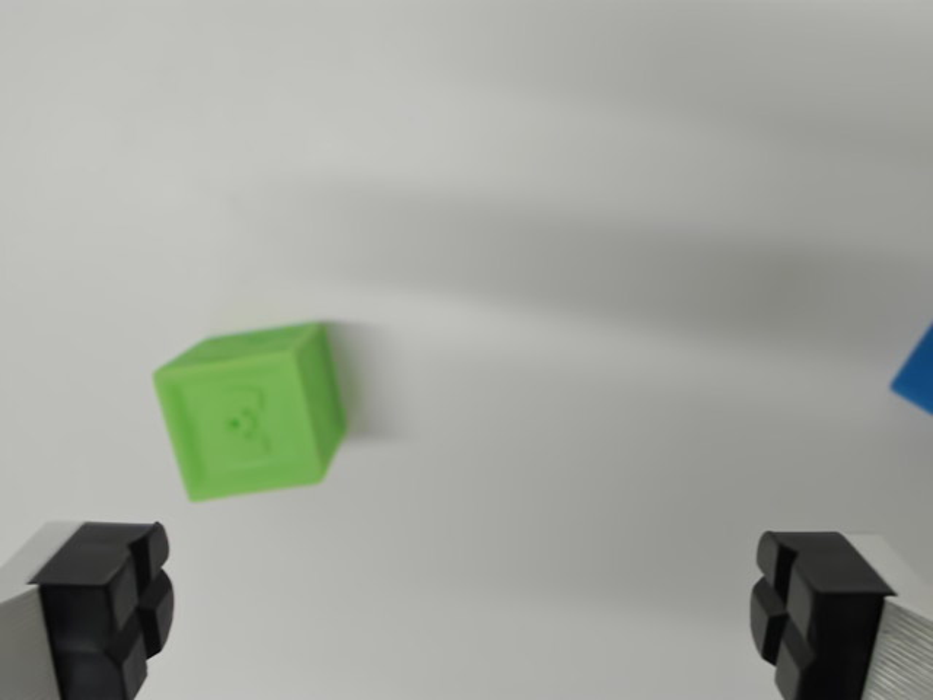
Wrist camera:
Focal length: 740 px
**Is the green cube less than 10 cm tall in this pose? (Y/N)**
Y

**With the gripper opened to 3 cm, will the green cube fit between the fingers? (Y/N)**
N

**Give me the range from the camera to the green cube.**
28.8 cm

